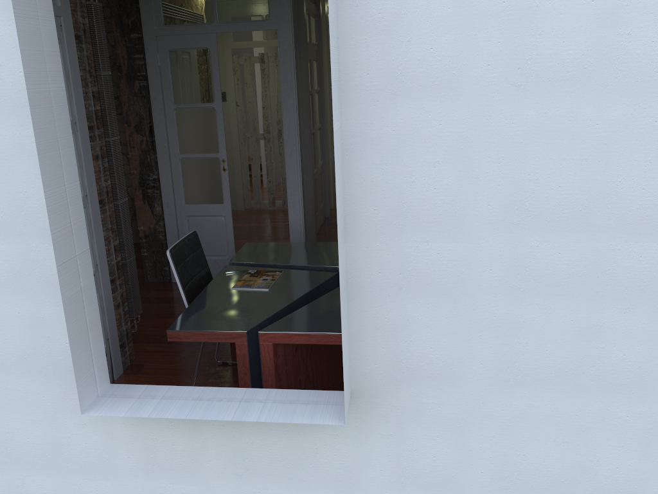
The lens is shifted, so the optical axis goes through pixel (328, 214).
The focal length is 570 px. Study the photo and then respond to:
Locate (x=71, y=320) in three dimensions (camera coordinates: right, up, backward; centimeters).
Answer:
(-89, -37, -197)

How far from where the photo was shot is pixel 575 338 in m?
1.94

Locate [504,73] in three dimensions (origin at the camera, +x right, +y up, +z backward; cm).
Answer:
(54, 44, -176)

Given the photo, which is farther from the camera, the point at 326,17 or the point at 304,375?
the point at 326,17

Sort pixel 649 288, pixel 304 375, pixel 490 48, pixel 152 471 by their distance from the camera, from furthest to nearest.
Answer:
pixel 304 375 > pixel 152 471 > pixel 649 288 > pixel 490 48

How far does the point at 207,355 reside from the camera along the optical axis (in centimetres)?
387

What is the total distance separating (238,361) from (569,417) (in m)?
1.47

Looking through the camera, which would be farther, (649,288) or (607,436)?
(607,436)

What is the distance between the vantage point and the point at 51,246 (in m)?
2.11

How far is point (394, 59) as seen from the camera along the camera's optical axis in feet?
5.88

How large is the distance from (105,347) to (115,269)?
0.48m

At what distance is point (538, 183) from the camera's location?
1829 millimetres

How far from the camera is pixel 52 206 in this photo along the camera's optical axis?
1.87m

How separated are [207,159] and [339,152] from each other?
11.0 feet

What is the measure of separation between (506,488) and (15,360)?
1.96m

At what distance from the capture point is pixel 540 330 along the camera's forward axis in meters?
1.95

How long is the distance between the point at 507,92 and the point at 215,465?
1.77 meters

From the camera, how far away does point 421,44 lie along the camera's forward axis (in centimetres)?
177

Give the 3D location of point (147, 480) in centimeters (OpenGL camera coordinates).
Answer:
(-74, -108, -232)

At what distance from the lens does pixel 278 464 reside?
2.22m

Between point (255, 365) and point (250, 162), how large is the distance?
8.11 meters

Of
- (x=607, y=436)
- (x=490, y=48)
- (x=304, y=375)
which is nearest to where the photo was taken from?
(x=490, y=48)

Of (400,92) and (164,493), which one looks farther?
(164,493)
